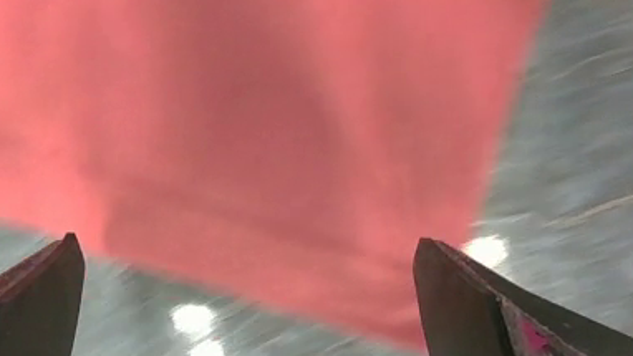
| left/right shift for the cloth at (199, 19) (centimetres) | 1.2 to the left |
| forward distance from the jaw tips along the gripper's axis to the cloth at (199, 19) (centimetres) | 5.2 |
